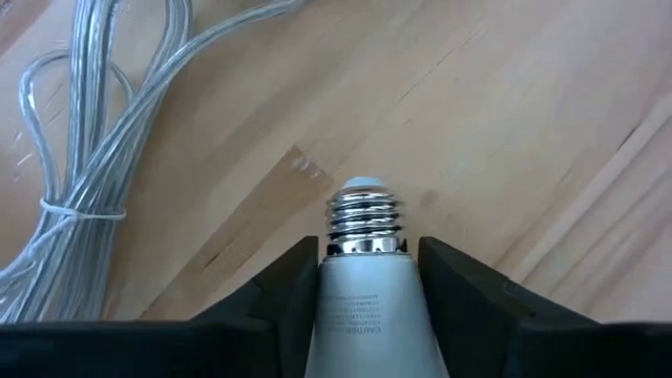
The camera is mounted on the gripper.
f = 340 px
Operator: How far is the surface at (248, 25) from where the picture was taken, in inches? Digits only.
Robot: 4.5
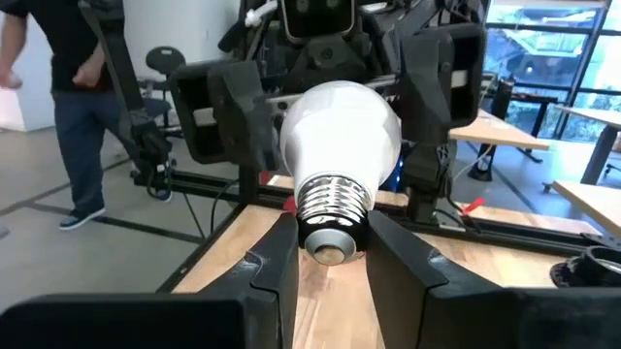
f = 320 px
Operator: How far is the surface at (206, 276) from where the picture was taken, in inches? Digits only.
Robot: 18.2
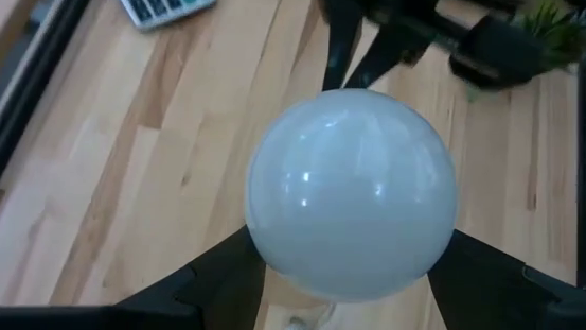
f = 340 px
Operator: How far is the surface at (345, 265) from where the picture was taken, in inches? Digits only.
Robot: 3.2
